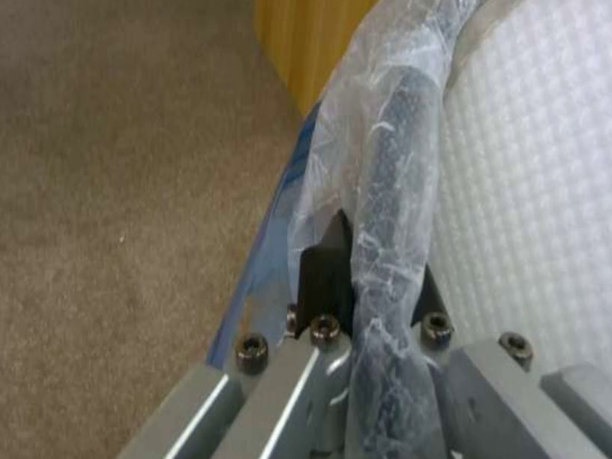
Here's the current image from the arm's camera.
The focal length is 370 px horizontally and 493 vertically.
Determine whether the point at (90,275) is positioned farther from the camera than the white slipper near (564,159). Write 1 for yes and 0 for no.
1
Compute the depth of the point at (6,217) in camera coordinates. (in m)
0.458 m.
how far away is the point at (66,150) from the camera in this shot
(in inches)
20.9 in.
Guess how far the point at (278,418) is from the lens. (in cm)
7.2 cm.
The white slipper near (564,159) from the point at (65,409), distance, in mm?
425 mm.
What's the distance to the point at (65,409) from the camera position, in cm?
35.3 cm.
